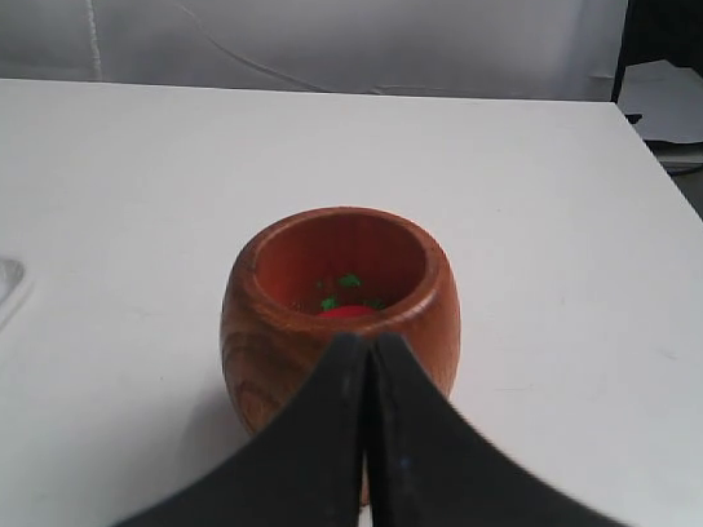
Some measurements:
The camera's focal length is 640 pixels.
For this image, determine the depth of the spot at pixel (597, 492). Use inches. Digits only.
11.9
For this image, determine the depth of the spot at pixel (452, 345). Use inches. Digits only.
10.4
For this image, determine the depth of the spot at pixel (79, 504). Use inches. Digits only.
11.4
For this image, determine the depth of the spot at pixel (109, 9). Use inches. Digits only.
28.7
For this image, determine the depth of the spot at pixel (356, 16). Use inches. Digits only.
28.5
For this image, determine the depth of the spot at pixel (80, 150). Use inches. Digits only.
22.0
